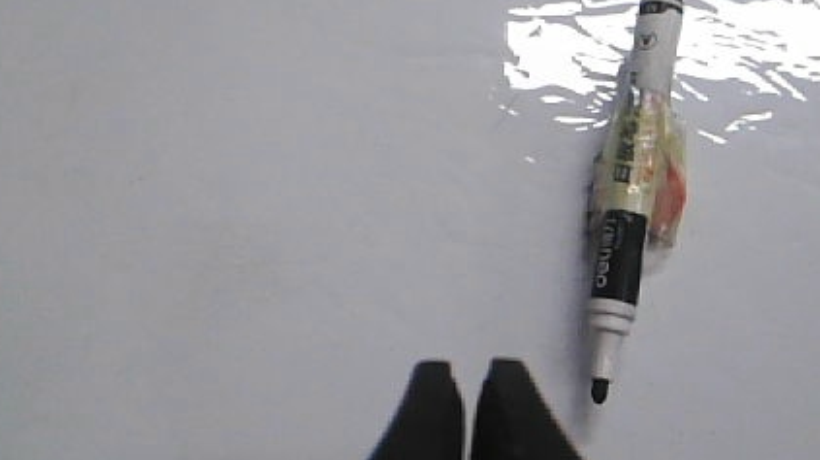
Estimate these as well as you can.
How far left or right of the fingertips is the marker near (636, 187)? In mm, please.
Right 55 millimeters.
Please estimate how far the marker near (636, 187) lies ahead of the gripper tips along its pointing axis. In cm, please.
~17.6 centimeters.
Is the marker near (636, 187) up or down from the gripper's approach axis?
Down.
